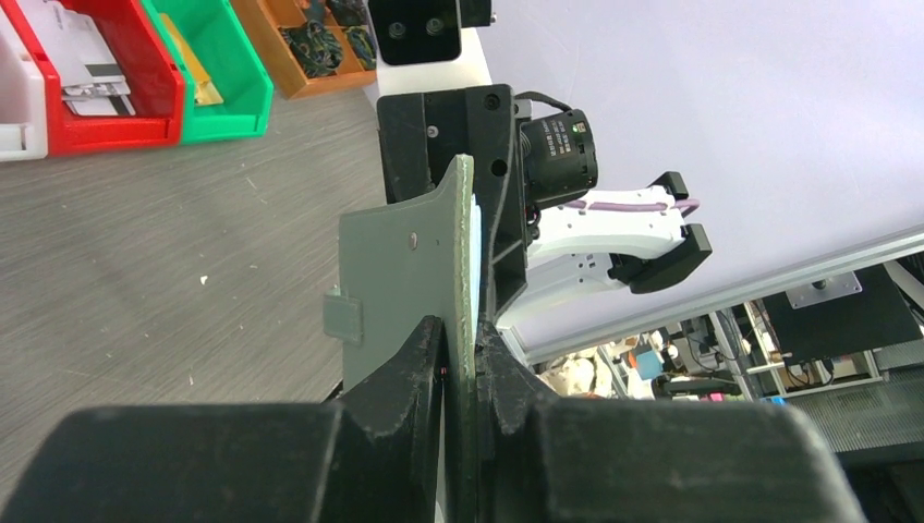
The side of the gripper that the white bin at (24, 122) is on is the left.
Only counting the approach direction, the white bin at (24, 122) is forward of the fingertip plane by 23.5cm.
